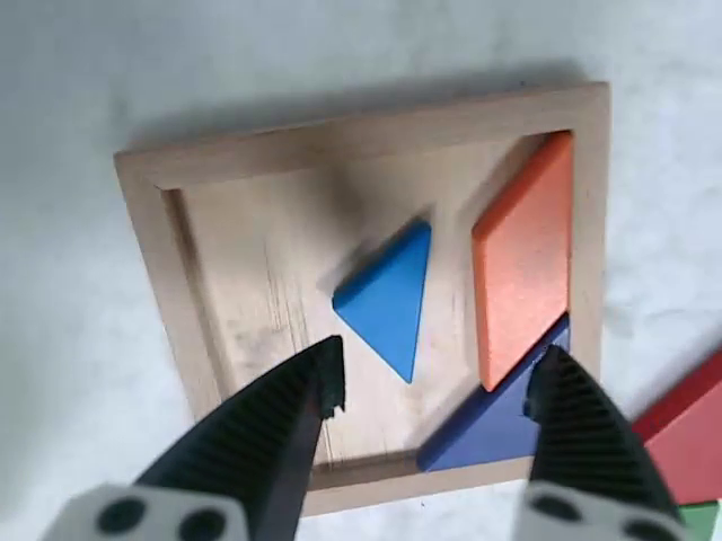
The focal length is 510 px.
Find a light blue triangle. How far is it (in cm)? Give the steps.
Location: (389, 300)
Edge pixels: (334, 289), (422, 301)
Span in the image = √((422 − 334)² + (301 − 289)²) = 89 px
True span ≈ 2.6 cm
Depth = focal length × true span / span in the image = 510 × 2.6 / 89 = 14.9 cm
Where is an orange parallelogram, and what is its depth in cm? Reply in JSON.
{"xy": [520, 259], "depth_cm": 14.3}
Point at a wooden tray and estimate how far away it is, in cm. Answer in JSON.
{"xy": [340, 135], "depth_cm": 12.7}
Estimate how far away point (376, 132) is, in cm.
12.7
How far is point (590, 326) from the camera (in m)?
0.155
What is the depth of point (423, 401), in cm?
16.5
